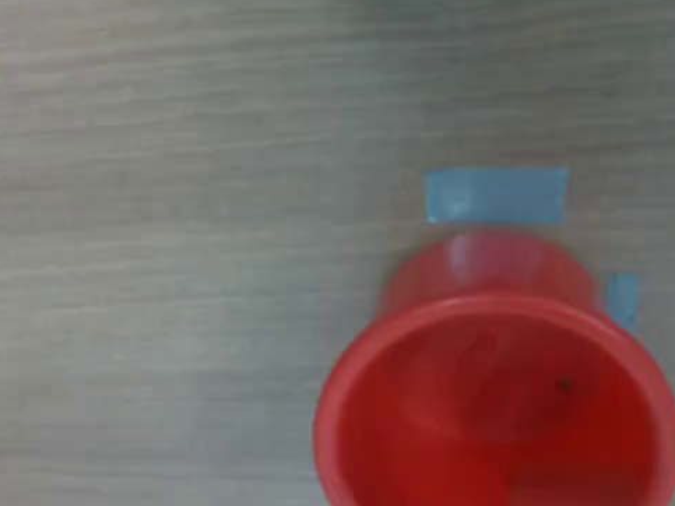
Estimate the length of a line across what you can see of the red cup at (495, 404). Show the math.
True span ≈ 9.1 cm
Edge pixels: (320, 480), (639, 342)
Span in pixels = sqrt((639 - 320)^2 + (480 - 342)^2) = 348 px
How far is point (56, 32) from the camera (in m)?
0.260
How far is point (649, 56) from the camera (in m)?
0.248
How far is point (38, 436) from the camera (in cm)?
32.4
